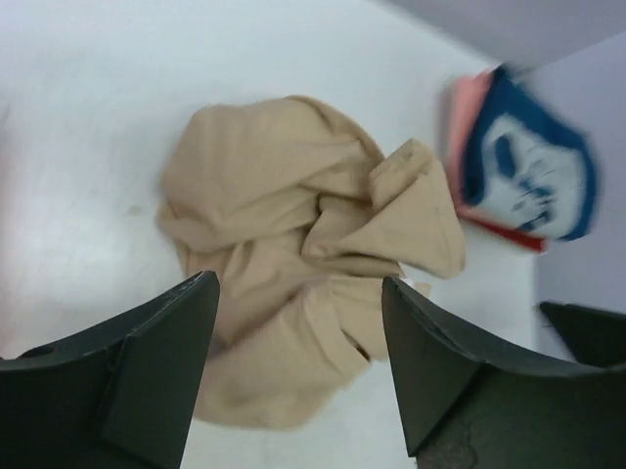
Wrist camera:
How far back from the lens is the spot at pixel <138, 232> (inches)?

I'd say 14.0 in.

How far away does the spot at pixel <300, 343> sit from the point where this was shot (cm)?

Roughly 31.7 cm.

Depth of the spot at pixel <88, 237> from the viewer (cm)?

33.4 cm from the camera.

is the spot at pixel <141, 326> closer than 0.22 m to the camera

yep

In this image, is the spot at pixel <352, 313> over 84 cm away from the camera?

nope

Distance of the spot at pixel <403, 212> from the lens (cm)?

Maybe 36.1 cm.

